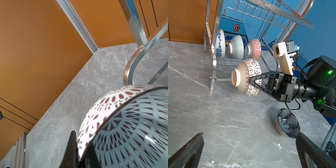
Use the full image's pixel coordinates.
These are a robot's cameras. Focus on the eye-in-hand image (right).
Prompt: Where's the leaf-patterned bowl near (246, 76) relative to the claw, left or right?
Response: left

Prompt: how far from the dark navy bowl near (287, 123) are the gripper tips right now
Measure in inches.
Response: 15.9

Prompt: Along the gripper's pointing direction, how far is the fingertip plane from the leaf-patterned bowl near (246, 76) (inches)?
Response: 6.9

